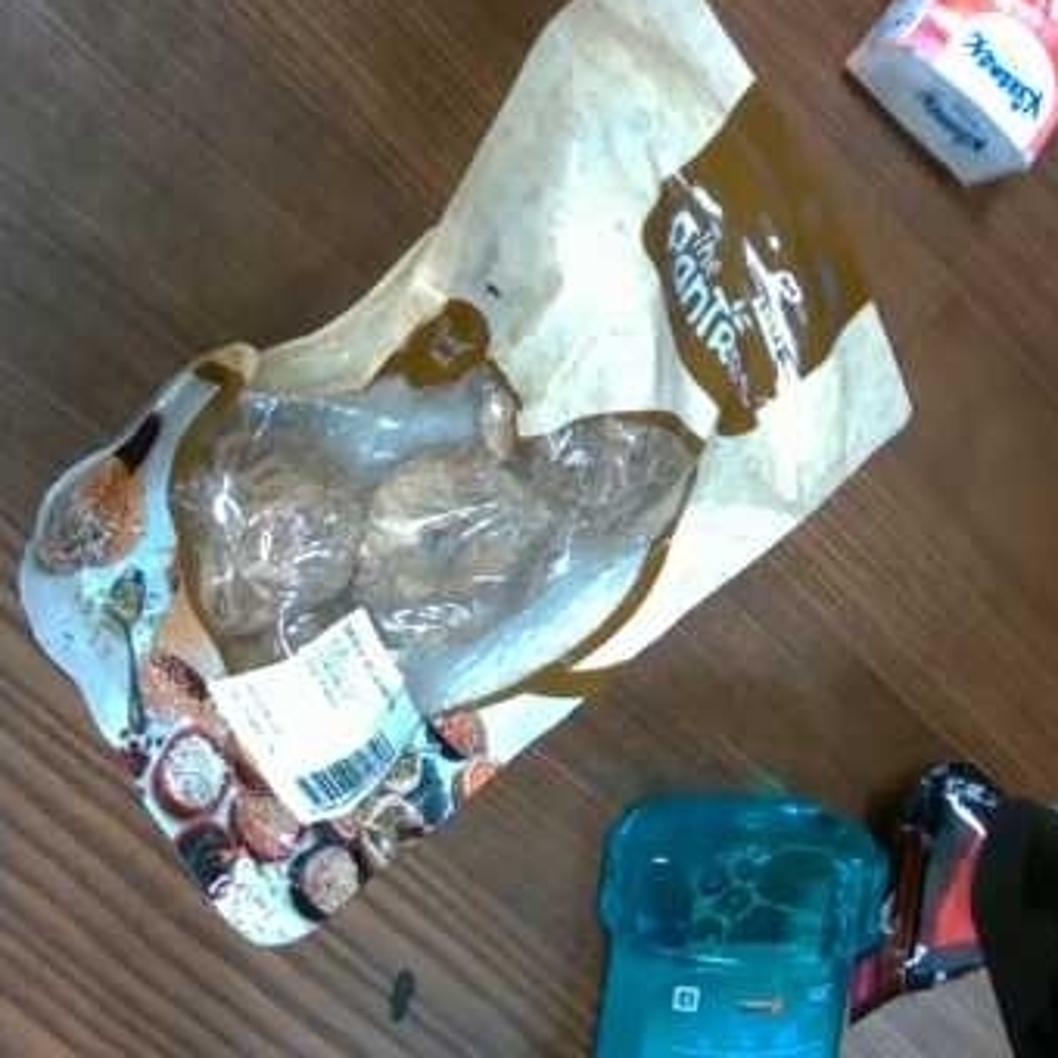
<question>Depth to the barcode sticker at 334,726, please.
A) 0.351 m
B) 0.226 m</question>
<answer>B</answer>
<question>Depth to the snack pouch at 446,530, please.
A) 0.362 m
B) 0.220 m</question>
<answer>B</answer>
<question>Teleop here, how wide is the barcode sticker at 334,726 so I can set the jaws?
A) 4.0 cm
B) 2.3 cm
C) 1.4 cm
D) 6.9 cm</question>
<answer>A</answer>
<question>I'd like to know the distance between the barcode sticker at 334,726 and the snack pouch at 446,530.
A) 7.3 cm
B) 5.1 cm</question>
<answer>B</answer>
